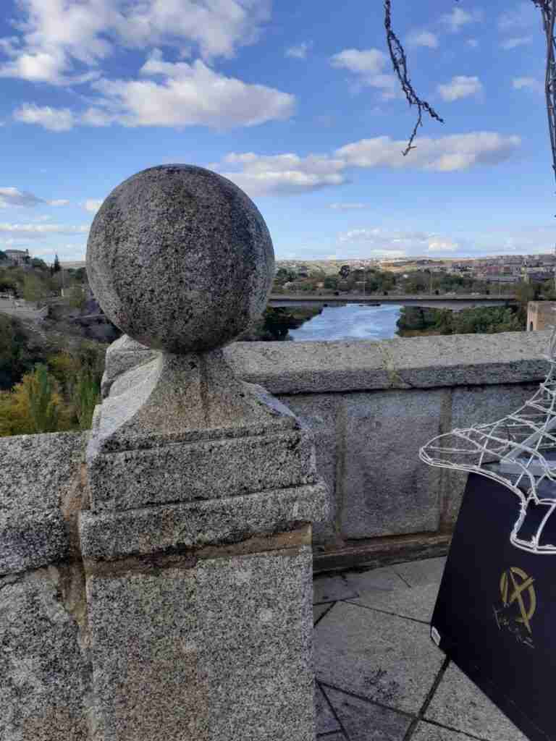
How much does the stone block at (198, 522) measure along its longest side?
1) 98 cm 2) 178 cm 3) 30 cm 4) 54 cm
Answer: 4
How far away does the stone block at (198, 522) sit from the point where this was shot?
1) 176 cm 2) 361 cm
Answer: 1
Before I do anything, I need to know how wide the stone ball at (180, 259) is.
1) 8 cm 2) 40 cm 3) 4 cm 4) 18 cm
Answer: 2
